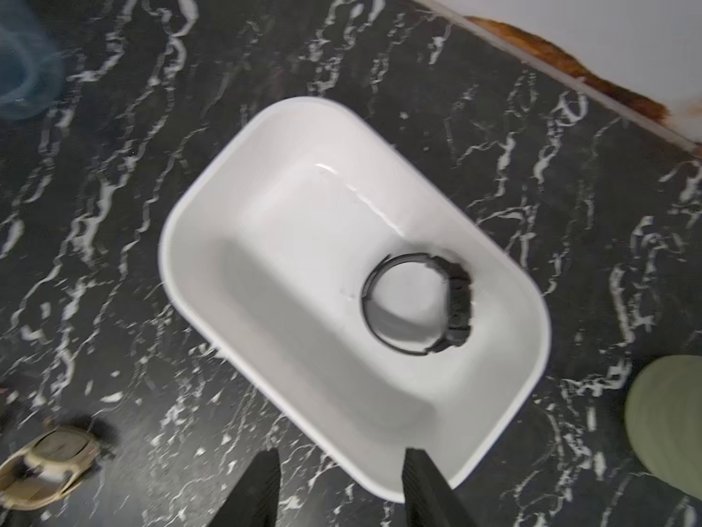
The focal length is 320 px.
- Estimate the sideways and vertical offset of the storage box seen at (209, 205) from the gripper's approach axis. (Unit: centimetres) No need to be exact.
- Left 10 cm; up 4 cm
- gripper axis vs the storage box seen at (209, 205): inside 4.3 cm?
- No
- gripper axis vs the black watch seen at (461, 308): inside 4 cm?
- No
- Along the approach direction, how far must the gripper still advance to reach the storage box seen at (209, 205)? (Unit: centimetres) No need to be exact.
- 16 cm
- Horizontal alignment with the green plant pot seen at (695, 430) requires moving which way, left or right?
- Right
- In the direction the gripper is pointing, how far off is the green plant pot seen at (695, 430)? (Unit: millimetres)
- 89 mm
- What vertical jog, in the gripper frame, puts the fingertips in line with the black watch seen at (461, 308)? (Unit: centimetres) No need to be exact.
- Down 3 cm
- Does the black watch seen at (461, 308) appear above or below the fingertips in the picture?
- Above
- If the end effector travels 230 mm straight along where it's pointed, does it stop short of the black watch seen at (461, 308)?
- No
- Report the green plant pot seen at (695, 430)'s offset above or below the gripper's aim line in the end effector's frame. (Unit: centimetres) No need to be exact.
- Down 9 cm
